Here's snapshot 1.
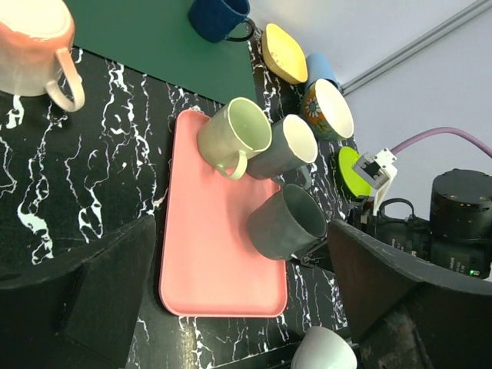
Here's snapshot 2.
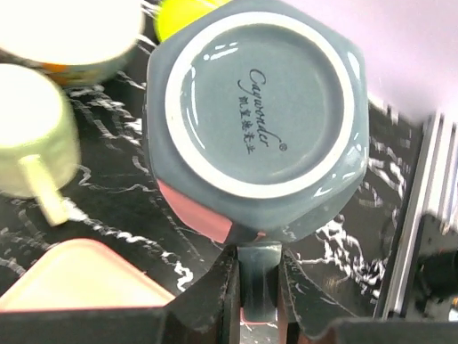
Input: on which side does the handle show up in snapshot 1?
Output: left
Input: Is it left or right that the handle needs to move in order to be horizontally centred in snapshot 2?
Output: right
